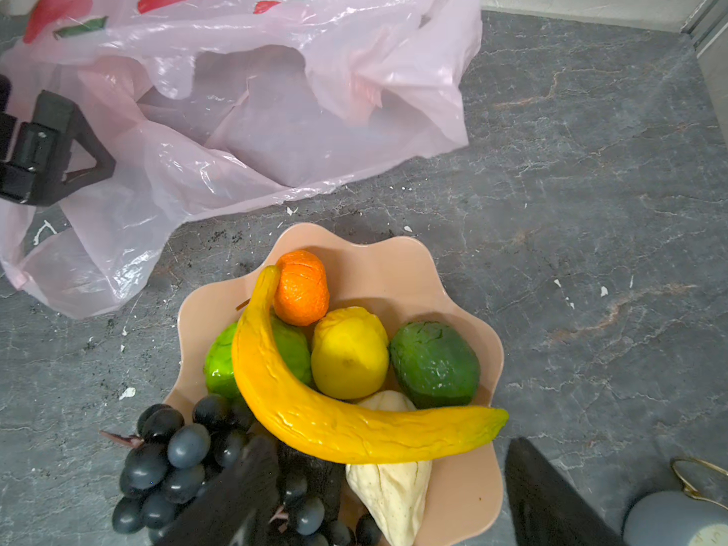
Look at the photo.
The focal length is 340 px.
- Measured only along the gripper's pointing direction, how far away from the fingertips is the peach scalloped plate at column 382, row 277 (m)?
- The remaining forward travel before the fingers are even with the peach scalloped plate at column 382, row 277 is 0.198m.
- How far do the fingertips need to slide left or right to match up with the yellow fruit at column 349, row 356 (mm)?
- The side-to-side move that centers the gripper on the yellow fruit at column 349, row 356 is 29mm left.
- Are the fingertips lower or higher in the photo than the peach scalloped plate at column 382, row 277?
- In the photo, the fingertips appear lower than the peach scalloped plate at column 382, row 277.
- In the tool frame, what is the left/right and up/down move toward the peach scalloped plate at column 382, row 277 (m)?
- The sideways and vertical offset from the gripper's axis to the peach scalloped plate at column 382, row 277 is 0.007m left and 0.059m down.
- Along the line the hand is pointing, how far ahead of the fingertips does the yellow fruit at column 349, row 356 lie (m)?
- Moving straight along its axis, the tool tip reaches the level of the yellow fruit at column 349, row 356 after 0.126m.
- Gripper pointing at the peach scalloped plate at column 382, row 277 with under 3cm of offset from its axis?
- no
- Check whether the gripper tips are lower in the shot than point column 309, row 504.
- No.
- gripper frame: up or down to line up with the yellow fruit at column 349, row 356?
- For pointing at the yellow fruit at column 349, row 356, the required vertical shift in the gripper's frame is down.
